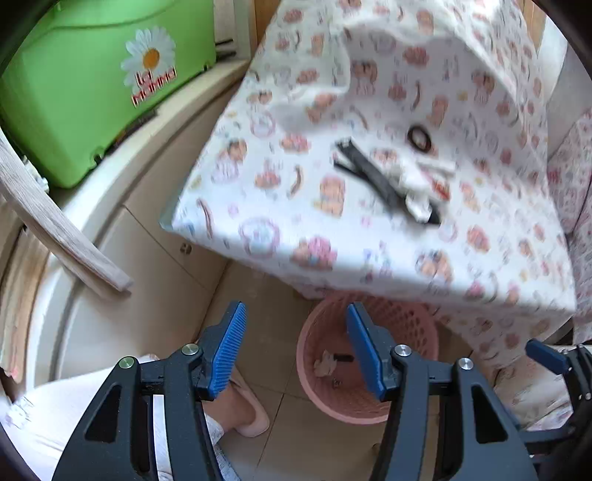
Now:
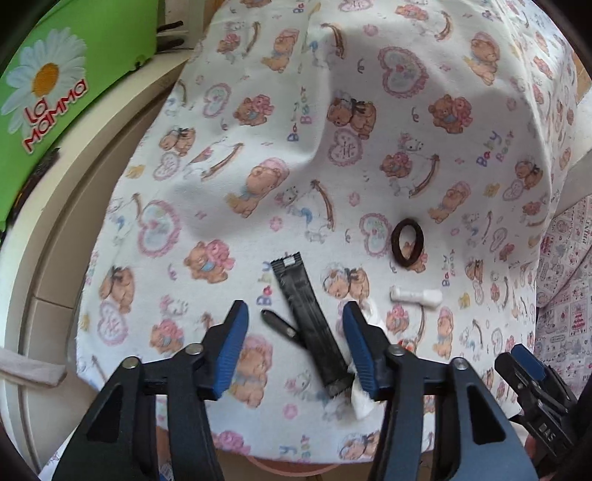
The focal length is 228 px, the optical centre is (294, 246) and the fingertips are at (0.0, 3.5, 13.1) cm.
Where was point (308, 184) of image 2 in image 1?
[348, 108]
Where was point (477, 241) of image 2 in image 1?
[473, 140]
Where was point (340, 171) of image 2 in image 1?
[365, 101]
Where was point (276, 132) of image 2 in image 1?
[324, 84]
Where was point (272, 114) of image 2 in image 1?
[319, 77]
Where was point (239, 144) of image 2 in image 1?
[304, 90]
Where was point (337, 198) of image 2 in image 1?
[367, 115]
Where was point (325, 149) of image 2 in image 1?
[353, 89]
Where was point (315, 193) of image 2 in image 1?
[353, 113]
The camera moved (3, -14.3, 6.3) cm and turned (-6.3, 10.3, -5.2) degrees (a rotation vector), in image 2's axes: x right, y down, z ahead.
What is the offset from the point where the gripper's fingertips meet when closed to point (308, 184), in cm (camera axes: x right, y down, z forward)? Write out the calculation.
Same point in image 1: (348, 108)
Lens distortion: too large to triangulate
Depth ≈ 16.2 cm
Right of the camera = (x − centre x) × depth ÷ focal length = (308 − 294) × 16.2 ÷ 228 = 1.0 cm
Down from the camera = (y − centre y) × depth ÷ focal length = (184 − 246) × 16.2 ÷ 228 = -4.4 cm
Offset = (right, down, depth) − fingertips = (1.0, -4.4, 16.2) − (0.0, 3.5, 13.1) = (1.0, -7.9, 3.1) cm
Is that point where the fingertips would close? no
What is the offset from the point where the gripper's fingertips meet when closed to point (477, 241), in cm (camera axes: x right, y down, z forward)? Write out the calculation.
Same point in image 1: (473, 140)
Lens distortion: too large to triangulate
Depth ≈ 17.7 cm
Right of the camera ≈ 18.8 cm
Down from the camera ≈ -0.6 cm
Offset = (right, down, depth) − fingertips = (18.8, -0.6, 17.7) − (0.0, 3.5, 13.1) = (18.8, -4.1, 4.6) cm
Is that point where the fingertips would close? no
